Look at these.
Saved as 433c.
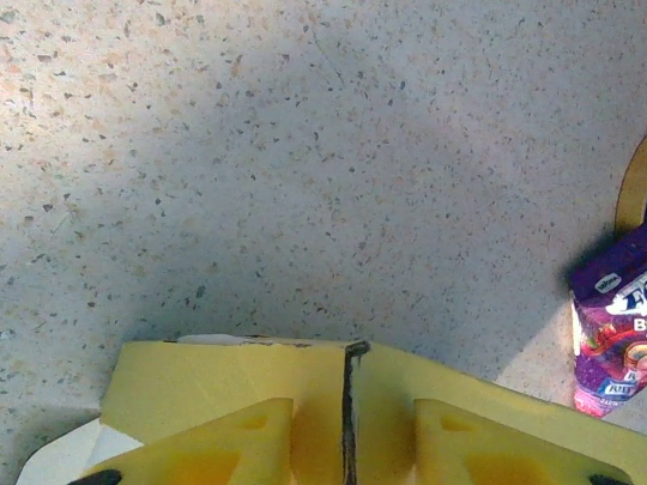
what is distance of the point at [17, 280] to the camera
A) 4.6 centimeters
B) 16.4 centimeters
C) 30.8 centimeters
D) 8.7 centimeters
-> B
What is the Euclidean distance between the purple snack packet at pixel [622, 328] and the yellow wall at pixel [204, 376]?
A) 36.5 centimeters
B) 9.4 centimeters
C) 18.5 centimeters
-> A
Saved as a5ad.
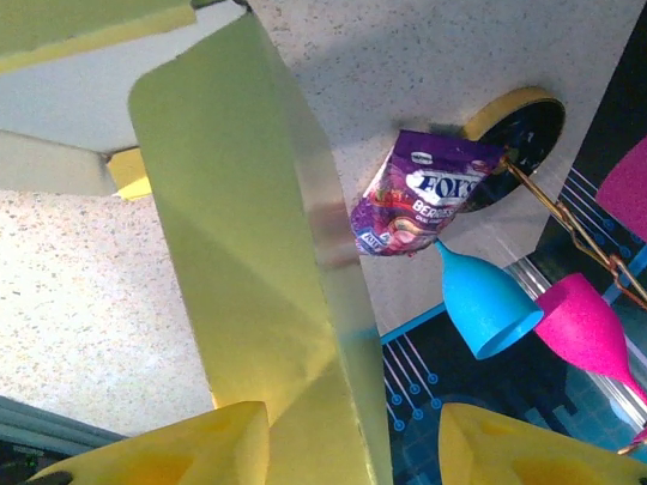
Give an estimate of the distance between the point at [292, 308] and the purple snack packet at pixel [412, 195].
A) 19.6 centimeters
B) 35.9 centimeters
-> B
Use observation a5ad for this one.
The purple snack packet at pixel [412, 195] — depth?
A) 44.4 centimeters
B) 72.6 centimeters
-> A
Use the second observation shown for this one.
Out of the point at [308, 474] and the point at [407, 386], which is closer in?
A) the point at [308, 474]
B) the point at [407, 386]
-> A
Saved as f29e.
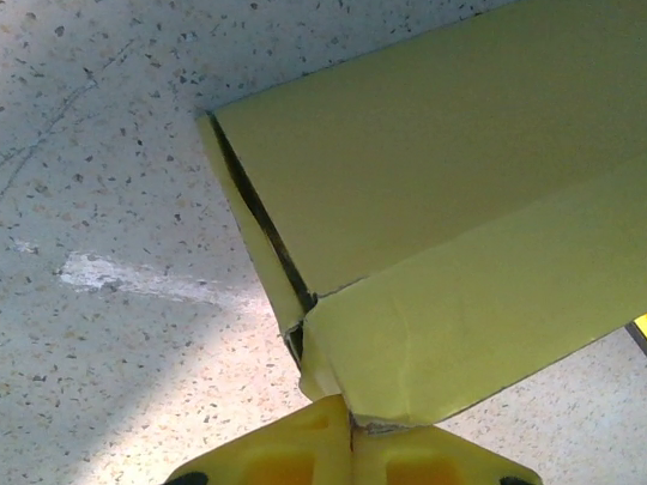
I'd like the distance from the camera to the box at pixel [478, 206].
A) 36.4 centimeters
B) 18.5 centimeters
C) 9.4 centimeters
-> C
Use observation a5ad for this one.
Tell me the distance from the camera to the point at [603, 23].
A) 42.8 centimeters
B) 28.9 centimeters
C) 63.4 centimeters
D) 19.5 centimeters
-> A
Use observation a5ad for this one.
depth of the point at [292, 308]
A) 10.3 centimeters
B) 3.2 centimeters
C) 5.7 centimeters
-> A
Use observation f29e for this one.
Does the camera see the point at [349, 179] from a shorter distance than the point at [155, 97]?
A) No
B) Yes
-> B
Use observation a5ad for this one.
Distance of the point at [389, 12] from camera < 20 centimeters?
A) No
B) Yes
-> A
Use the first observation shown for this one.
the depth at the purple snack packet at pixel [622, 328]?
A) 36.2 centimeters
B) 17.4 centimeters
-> A
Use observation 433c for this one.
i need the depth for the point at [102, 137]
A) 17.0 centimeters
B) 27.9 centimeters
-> A
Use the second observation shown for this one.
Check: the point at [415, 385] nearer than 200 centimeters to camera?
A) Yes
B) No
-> A
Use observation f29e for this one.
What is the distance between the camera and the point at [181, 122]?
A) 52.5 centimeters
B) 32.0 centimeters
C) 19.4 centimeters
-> C
